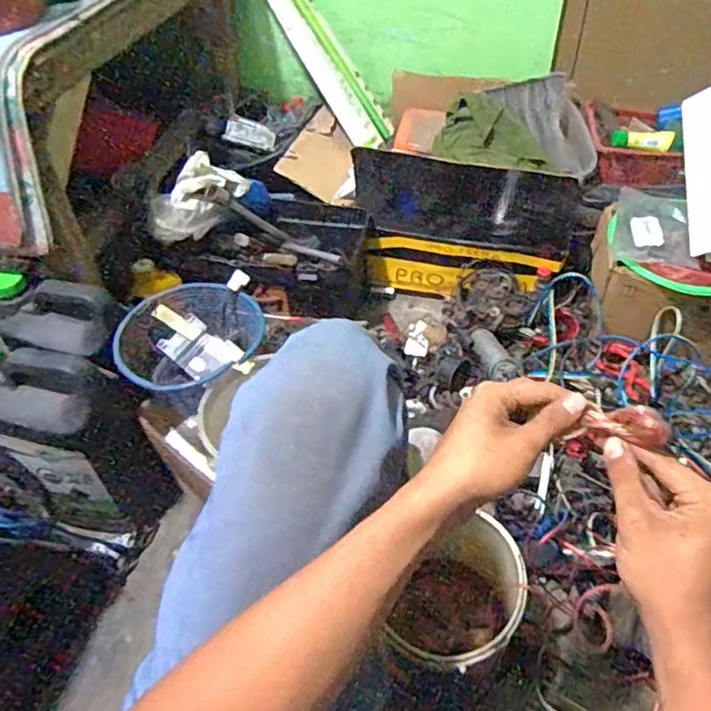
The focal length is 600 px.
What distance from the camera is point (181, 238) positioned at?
3.528ft

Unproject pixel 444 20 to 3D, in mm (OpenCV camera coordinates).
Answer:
(194, -719, 1225)

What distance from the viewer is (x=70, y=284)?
0.955m

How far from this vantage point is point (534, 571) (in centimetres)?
82.7

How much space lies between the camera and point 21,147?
800 mm

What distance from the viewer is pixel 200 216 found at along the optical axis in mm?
1048

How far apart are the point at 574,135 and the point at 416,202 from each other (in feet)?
1.100

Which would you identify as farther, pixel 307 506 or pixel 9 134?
pixel 9 134

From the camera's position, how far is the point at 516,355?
3.587ft

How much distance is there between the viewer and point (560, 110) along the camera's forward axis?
1105mm

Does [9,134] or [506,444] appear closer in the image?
[506,444]

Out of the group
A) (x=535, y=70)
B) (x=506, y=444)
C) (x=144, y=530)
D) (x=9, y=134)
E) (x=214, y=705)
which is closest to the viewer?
(x=214, y=705)

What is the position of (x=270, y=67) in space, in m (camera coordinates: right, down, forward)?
(-0.196, -0.686, 1.400)

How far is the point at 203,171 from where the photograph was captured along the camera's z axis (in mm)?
1020

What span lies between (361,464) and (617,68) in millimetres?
1197

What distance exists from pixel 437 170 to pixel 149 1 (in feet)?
1.907

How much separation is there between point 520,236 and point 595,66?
17.15 inches

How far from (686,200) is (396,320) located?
0.607m

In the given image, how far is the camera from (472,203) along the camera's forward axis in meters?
1.169

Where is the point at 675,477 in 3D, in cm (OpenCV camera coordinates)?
(21.0, 7.9, 37.7)

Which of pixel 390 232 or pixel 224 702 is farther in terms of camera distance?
pixel 390 232

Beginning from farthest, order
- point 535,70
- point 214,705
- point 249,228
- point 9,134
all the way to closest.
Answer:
point 535,70 → point 249,228 → point 9,134 → point 214,705

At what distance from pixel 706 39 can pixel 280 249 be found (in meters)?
0.983
